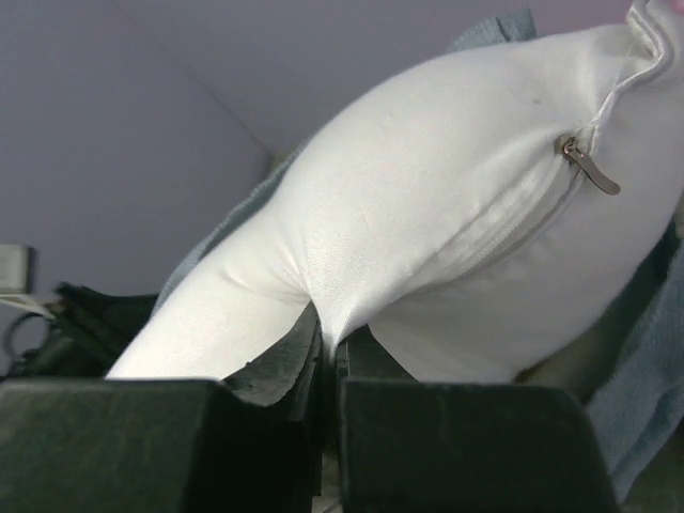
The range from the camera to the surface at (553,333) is 156 millimeters.
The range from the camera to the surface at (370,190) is 131 millimeters.
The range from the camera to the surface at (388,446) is 31 millimeters.
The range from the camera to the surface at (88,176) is 712 millimeters.
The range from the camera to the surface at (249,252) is 159 millimeters.
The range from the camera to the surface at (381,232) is 122 millimeters.
